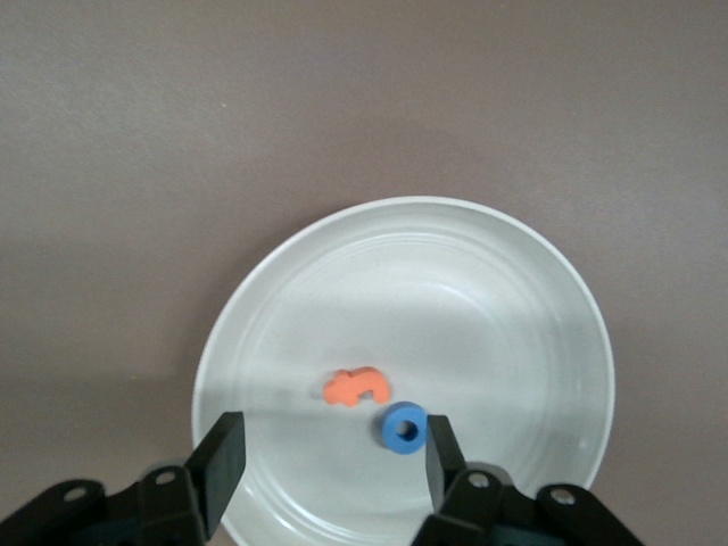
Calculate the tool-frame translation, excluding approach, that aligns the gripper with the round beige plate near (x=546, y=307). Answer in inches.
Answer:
Right: 3.9 inches, up: 1.5 inches
